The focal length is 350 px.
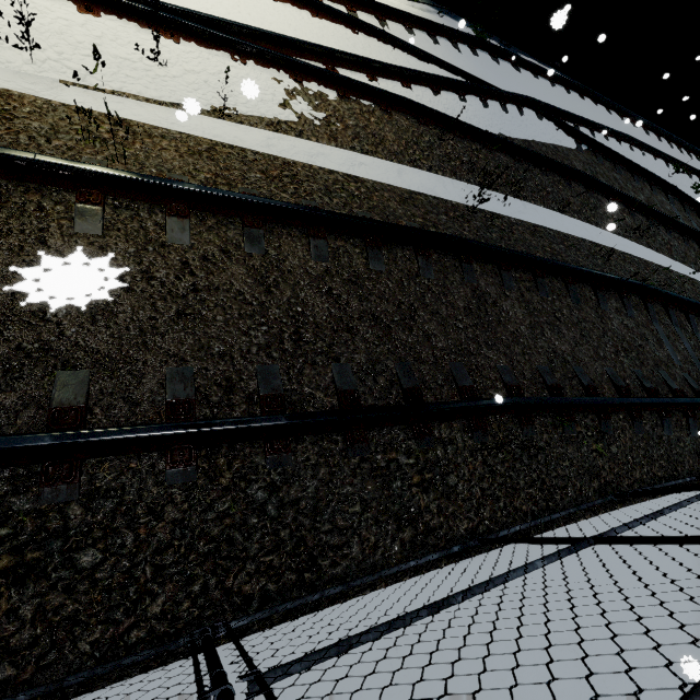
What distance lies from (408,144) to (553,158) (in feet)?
14.5

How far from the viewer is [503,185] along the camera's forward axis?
20.5ft

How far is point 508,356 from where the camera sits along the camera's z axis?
4051 mm

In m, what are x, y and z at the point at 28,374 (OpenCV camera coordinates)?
(-1.95, 0.15, 2.13)

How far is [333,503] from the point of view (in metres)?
2.54

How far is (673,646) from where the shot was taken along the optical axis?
331cm

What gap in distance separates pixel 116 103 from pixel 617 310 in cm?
730

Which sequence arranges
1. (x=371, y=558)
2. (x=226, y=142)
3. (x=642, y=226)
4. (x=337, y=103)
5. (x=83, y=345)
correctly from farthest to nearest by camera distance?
(x=642, y=226) > (x=337, y=103) > (x=226, y=142) > (x=371, y=558) > (x=83, y=345)

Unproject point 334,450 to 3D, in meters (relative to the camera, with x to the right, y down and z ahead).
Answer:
(-0.12, 0.76, 2.67)

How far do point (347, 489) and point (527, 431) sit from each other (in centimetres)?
209

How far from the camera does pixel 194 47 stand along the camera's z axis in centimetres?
415

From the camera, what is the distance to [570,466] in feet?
12.2

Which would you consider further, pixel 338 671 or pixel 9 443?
pixel 338 671

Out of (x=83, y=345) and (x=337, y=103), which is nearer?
(x=83, y=345)

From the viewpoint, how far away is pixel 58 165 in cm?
259

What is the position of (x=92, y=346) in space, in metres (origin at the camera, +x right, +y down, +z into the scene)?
(-1.72, -0.03, 2.34)

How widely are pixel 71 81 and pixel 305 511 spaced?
4.46 m

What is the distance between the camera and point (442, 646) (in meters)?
2.50

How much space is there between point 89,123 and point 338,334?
9.08 ft

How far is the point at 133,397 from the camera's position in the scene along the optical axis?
7.54 ft

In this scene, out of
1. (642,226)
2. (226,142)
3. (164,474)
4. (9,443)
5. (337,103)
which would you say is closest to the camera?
(9,443)

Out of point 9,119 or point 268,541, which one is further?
point 9,119

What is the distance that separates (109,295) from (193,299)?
550 millimetres
